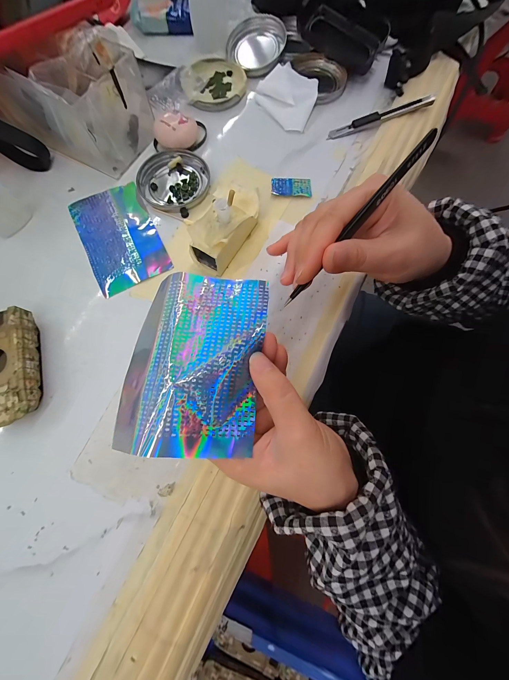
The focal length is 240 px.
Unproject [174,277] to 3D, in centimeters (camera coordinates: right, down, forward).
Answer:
(-6.1, -4.7, 18.1)

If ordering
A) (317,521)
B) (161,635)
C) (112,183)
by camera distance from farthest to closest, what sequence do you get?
(112,183) → (161,635) → (317,521)

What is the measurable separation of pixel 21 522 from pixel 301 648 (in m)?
0.367

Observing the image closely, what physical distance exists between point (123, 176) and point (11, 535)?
356mm

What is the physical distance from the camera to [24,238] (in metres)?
0.261

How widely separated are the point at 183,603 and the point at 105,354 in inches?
8.05

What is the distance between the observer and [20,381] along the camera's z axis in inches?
7.66

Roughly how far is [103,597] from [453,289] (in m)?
0.365

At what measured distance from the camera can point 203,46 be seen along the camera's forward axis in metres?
0.328

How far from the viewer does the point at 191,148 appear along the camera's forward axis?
0.943 feet

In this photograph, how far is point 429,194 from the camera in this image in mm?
1527

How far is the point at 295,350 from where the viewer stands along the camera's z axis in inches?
8.81

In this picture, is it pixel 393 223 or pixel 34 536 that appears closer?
pixel 393 223

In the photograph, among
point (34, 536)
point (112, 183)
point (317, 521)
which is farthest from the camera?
point (112, 183)

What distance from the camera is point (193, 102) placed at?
11.74 inches

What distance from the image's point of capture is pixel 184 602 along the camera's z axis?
0.172m

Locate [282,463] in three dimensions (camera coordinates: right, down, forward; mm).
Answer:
(17, 75, 145)

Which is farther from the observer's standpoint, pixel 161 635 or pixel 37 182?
pixel 37 182

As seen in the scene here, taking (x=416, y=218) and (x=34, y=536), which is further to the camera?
(x=34, y=536)

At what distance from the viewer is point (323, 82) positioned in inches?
12.29

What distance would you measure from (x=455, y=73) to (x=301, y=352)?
44.8cm

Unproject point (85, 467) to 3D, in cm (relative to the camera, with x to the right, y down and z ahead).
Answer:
(-14.3, 10.7, 20.1)

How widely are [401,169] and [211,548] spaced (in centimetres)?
28.7
